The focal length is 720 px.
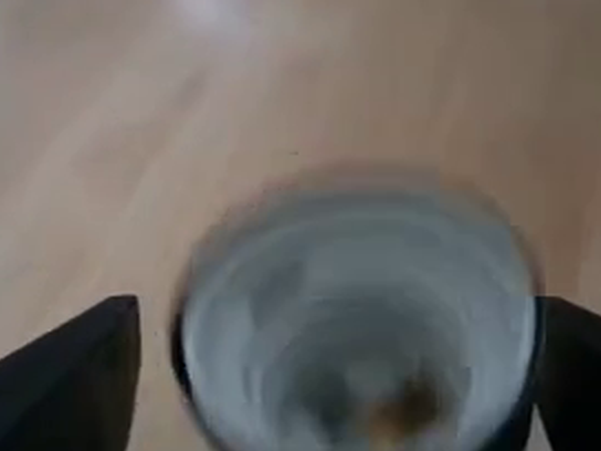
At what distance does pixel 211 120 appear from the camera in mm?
238

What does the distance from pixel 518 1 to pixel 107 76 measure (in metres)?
0.155

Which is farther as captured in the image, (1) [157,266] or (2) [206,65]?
(2) [206,65]

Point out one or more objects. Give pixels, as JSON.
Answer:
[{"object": "grey socket", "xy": [356, 343]}]

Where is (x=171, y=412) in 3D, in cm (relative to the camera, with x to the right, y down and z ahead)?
(-2.9, 4.2, 16.2)

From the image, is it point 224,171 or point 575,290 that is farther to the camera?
point 224,171

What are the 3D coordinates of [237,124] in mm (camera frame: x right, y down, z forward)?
(-21, -33, 235)

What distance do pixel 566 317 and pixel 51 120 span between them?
0.681 ft

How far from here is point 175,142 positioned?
0.767 ft

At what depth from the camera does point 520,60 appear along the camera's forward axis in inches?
9.18

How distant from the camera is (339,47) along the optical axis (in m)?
0.257

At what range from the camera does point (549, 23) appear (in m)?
0.246

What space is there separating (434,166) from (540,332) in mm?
105

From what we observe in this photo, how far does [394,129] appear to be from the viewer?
0.719ft

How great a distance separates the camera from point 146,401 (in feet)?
0.540

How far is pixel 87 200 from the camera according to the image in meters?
0.220

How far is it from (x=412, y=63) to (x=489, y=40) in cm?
2.7

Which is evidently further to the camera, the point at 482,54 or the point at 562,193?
the point at 482,54
